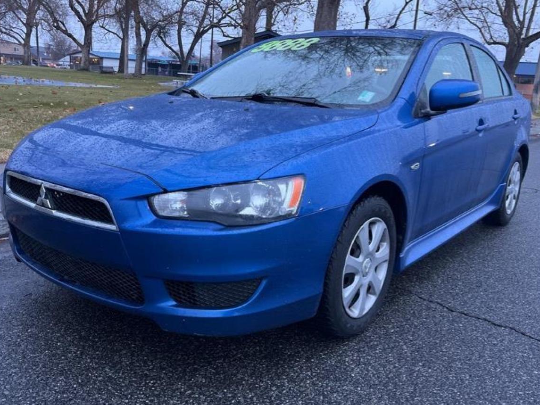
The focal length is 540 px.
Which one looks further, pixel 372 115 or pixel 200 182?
pixel 372 115

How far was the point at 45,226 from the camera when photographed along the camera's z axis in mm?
2427

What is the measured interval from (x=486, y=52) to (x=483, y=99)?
68 centimetres

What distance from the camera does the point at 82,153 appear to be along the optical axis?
2.48 meters

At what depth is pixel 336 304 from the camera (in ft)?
8.36

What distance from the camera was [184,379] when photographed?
2.41m

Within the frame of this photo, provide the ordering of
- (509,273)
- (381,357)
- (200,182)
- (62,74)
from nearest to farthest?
(200,182), (381,357), (509,273), (62,74)

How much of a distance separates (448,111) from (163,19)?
41037 mm

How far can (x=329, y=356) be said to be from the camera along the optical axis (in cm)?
265

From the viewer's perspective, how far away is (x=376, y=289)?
2891 millimetres

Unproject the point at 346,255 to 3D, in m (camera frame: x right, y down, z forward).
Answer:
(0.36, 0.25, 2.54)

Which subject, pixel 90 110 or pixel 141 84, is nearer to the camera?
pixel 90 110

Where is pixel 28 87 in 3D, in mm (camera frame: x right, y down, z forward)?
(-7122, -3389, 16151)

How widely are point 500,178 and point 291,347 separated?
2.81 metres

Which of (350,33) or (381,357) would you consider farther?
(350,33)

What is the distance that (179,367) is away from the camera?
2505 millimetres

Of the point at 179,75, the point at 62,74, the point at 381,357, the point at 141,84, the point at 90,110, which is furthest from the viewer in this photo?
the point at 179,75

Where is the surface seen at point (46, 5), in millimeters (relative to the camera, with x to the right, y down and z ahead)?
(-19762, -17473, 48556)

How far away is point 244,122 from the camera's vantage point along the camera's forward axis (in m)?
2.70

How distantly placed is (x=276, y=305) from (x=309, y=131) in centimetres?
82

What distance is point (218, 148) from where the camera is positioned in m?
2.34

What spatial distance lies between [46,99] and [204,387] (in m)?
11.5

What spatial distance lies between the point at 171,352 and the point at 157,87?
23747mm
